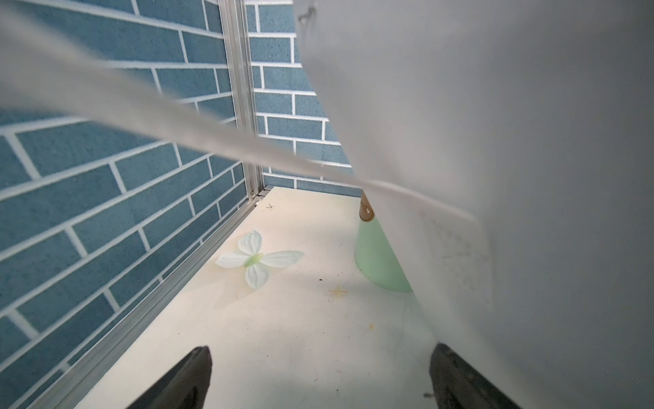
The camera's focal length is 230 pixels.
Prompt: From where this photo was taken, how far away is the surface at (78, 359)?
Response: 9.9 inches.

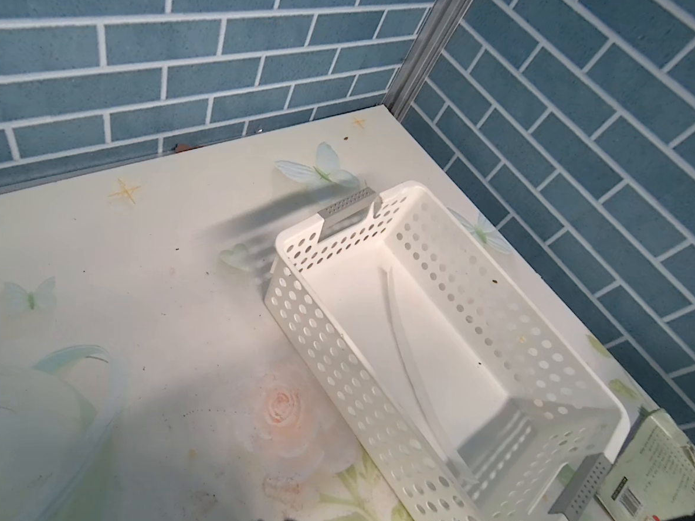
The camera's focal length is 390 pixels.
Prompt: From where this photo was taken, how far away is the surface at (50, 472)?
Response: 9.3 inches.

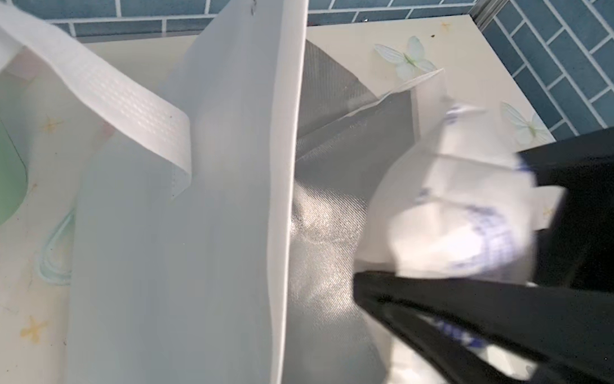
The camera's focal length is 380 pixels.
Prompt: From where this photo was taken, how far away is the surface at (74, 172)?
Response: 16.0 inches.

